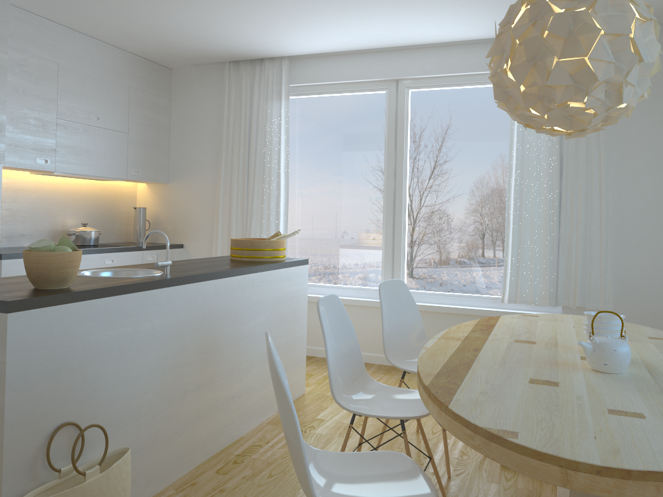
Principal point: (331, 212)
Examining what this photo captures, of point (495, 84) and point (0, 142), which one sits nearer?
point (495, 84)

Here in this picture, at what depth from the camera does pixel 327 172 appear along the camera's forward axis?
17.2ft

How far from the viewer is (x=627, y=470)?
1.21 meters

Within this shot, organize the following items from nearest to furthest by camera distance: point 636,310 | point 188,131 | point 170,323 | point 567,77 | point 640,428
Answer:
point 640,428 → point 567,77 → point 170,323 → point 636,310 → point 188,131

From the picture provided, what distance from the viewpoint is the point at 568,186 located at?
14.2 feet

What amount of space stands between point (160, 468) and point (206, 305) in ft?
2.50

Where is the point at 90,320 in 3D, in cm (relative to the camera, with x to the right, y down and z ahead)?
(-91, 41, 216)

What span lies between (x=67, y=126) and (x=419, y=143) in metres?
2.88

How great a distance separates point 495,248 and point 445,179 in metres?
0.71

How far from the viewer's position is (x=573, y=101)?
2.08 m

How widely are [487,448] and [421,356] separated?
0.76 m

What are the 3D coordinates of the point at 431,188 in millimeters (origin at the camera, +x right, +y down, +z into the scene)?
(852, -202, 4883)

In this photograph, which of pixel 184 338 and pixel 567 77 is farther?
pixel 184 338

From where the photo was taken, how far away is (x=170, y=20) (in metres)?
4.32

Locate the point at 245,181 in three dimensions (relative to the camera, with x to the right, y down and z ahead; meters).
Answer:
(-0.81, -0.29, 5.34)

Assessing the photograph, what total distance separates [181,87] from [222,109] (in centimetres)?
58

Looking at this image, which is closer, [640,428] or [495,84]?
[640,428]

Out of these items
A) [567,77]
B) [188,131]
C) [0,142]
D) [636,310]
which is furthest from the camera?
[188,131]

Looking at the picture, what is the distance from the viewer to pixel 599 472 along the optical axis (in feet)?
4.03

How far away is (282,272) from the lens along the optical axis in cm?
368

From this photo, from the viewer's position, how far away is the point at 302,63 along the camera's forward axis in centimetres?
524

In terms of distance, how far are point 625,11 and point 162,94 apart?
4537 millimetres

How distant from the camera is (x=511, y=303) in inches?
181
